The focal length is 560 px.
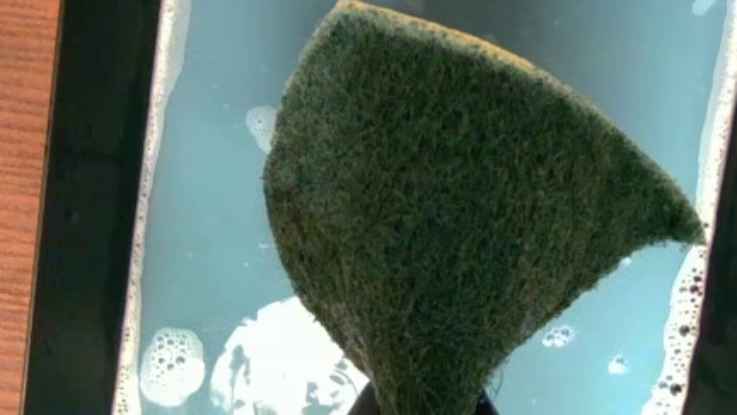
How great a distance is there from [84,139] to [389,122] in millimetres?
104

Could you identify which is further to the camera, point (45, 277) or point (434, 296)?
point (45, 277)

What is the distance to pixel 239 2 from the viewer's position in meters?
0.170

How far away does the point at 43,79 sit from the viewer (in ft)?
0.589

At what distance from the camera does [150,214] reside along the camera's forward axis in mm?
175

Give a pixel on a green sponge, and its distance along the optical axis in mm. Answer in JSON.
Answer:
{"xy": [452, 231], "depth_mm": 77}

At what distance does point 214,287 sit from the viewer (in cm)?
17.6

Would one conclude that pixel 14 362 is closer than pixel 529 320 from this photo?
No

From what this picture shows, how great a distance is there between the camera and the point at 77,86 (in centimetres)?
14.4

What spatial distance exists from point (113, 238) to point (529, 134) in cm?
13.2

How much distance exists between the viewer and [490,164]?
7.7 centimetres

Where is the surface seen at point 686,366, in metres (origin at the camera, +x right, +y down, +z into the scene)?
(0.100, 0.050, 0.164)

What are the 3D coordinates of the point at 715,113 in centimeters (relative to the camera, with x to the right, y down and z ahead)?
(10.7, -2.9, 16.1)

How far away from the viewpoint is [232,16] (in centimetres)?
17.0

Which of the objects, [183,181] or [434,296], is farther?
[183,181]

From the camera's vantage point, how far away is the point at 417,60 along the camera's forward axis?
78 millimetres

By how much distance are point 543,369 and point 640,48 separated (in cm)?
10.4
